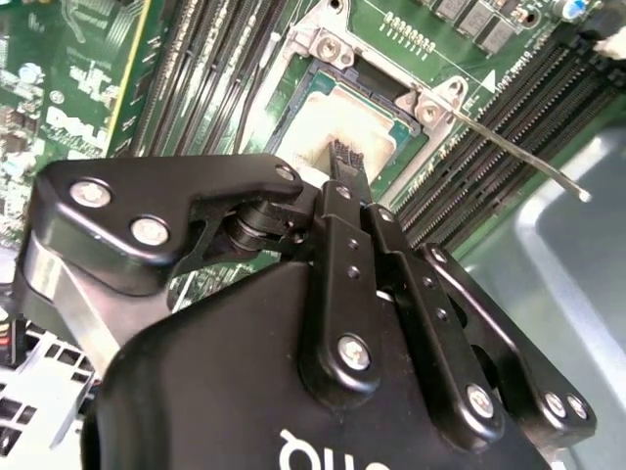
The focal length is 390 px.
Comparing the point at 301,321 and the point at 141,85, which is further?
the point at 141,85

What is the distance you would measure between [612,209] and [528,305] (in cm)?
4.9

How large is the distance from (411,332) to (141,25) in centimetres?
11.6

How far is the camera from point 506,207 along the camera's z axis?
185 mm

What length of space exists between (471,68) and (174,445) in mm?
157

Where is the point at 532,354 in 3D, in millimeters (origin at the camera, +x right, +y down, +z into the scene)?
(59, 32, 103)

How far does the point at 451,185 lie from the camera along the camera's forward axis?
0.18 metres

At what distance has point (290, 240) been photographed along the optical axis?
12.3 cm

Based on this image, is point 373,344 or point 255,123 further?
point 255,123

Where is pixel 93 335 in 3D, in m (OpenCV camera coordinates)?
(-0.040, 0.019, 0.070)

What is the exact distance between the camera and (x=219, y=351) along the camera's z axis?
0.06 m

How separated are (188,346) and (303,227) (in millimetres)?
67

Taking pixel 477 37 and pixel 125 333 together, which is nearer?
pixel 125 333

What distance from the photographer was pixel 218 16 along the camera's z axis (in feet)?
0.46

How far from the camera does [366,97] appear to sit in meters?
0.15

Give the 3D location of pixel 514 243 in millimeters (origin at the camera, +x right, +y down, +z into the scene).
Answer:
(95, 5, 181)

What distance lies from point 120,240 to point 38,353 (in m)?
0.24

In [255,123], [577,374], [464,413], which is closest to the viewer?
[464,413]

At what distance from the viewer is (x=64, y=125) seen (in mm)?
170

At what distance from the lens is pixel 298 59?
14.9 centimetres

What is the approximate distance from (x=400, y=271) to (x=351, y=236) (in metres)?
0.02

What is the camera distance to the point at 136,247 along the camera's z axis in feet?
0.23

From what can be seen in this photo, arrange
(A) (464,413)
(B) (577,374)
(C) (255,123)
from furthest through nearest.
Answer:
(C) (255,123)
(B) (577,374)
(A) (464,413)
